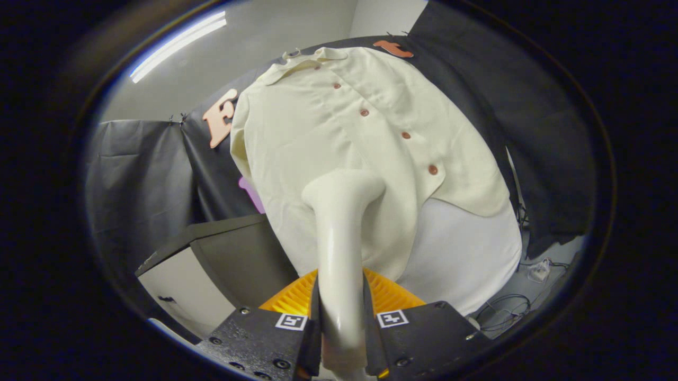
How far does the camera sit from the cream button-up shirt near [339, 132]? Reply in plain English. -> As far as I can tell, the cream button-up shirt near [339, 132] is 257mm from the camera.
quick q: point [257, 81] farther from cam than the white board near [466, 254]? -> Yes
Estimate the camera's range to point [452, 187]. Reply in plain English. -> The z-distance from the camera to point [452, 187] is 227mm.
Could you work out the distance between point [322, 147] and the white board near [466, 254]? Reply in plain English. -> Between point [322, 147] and the white board near [466, 254], the distance is 295mm.
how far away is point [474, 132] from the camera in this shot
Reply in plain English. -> Point [474, 132] is at a depth of 226mm.
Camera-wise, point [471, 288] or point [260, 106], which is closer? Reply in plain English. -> Between point [471, 288] and point [260, 106], the one that comes first in depth is point [471, 288].
